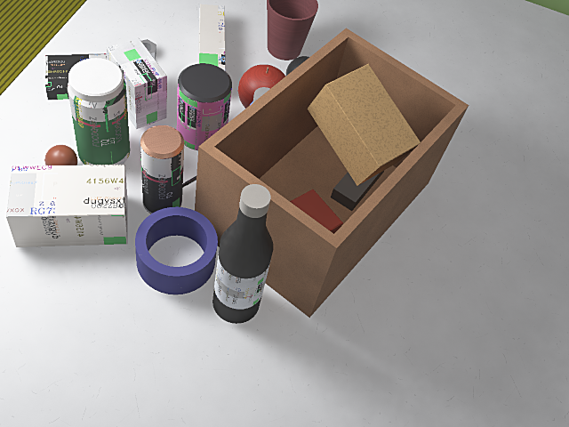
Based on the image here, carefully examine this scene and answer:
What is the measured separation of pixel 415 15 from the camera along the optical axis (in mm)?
1264

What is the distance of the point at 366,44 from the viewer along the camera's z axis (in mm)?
942

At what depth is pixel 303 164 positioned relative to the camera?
1024mm

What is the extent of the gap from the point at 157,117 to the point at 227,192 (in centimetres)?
26.4

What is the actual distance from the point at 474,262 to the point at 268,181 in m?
0.312

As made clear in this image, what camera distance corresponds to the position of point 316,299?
845mm

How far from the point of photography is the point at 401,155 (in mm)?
847

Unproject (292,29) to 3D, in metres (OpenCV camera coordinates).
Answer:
(0.012, -0.287, 1.083)

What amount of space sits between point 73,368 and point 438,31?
85.3 cm

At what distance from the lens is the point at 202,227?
88.3 cm

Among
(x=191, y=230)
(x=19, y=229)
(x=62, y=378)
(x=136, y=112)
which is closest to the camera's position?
(x=62, y=378)

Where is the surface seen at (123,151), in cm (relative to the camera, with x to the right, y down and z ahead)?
(-22.2, -8.5, 95.3)

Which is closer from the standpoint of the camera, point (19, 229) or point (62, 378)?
point (62, 378)

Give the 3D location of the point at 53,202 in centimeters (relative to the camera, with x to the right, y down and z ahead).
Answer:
(-28.2, -1.4, 84.6)

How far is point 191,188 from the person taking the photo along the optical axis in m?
0.974

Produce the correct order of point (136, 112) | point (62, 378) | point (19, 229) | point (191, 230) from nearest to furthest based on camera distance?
point (62, 378) < point (19, 229) < point (191, 230) < point (136, 112)

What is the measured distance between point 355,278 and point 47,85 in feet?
1.719

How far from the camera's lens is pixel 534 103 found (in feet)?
3.857

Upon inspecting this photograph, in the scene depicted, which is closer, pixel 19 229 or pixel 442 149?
pixel 19 229

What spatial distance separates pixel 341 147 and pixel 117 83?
290 mm

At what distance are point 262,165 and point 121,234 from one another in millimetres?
220

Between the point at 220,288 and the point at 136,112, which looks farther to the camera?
the point at 136,112

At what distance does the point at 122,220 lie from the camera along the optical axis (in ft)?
2.825
